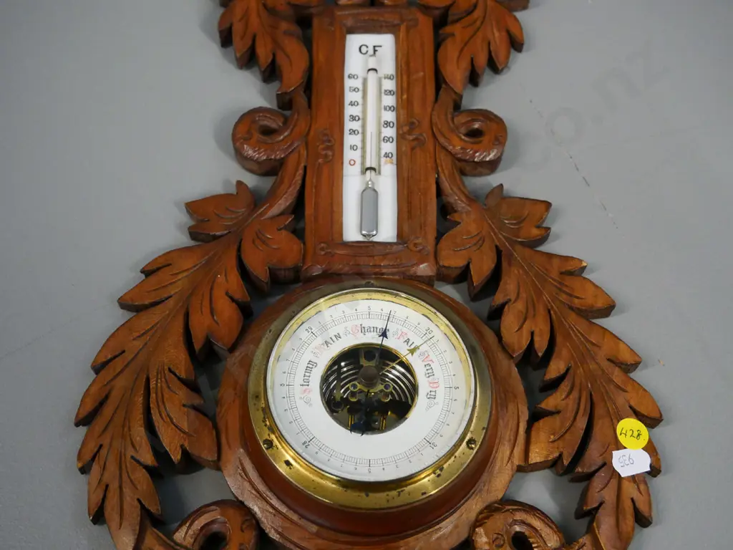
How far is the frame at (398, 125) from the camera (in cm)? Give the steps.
Edges: (374, 6), (367, 273)
Real span ≈ 18.4 cm
Apparent span = √((374 − 367)² + (273 − 6)²) = 267 px
Focal length ≈ 980 px
Depth = focal length × real span / apparent span = 980 × 18.4 / 267 = 67.5 cm
